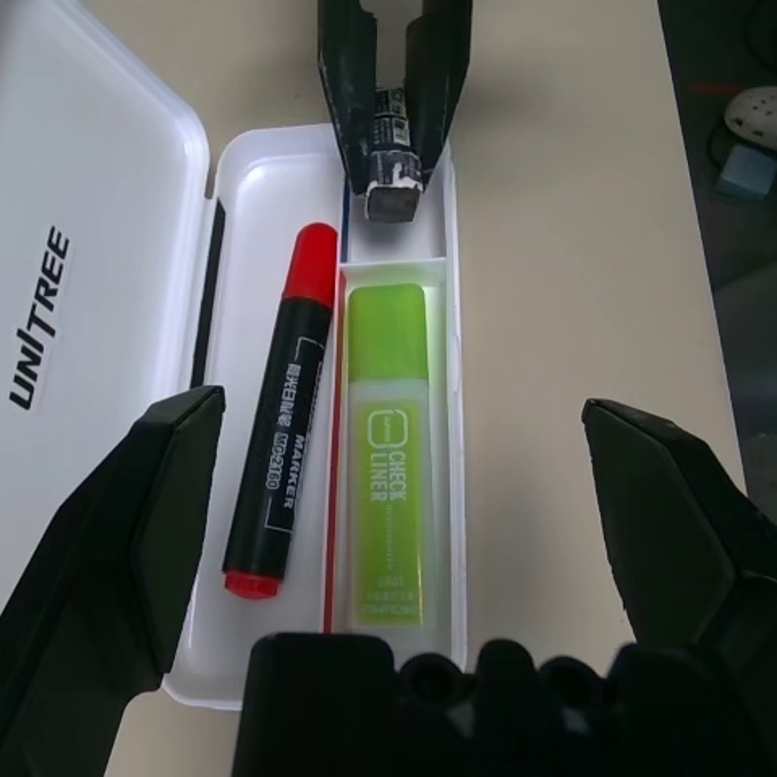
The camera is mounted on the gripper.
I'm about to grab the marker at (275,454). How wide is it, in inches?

0.7 inches

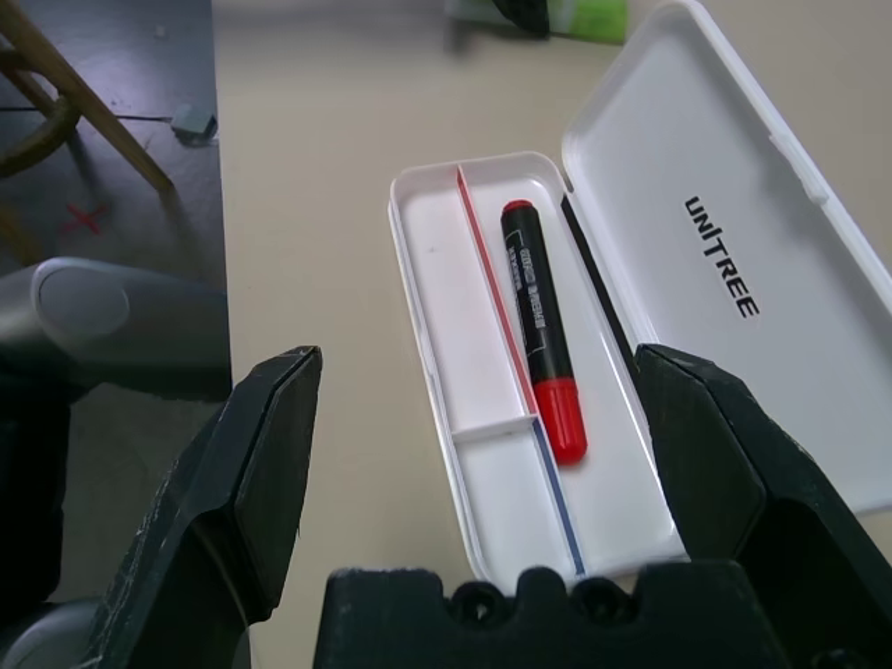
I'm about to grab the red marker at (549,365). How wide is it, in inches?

0.7 inches

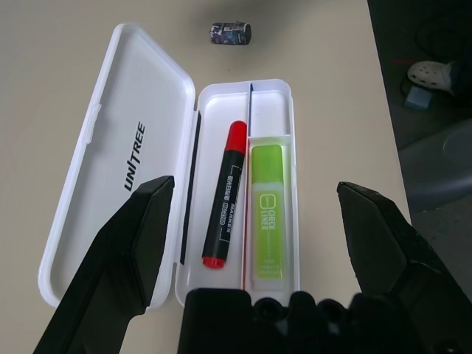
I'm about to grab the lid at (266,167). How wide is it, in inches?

1.0 inches

